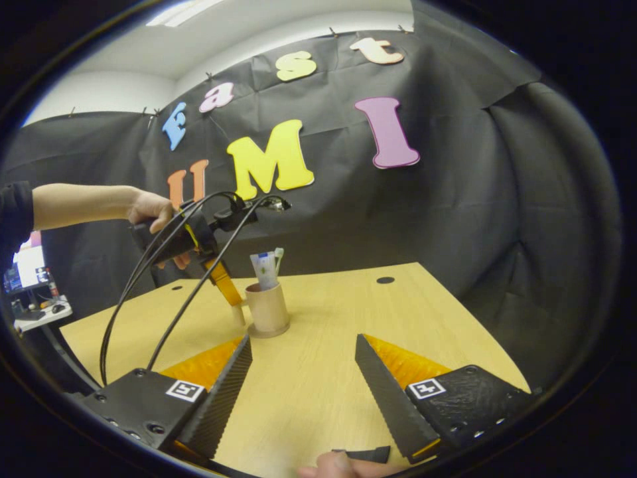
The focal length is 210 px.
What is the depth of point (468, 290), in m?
0.58
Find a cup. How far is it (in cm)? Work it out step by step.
Location: (267, 307)
Endpoints: (250, 311), (286, 308)
Apparent span = sqrt((286 - 250)^2 + (311 - 308)^2) = 36 px
True span: about 7.1 cm
Distance = focal length * true span / apparent span = 210 * 7.1 / 36 = 41.4 cm
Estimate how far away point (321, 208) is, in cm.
69.2
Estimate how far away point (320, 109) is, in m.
0.64
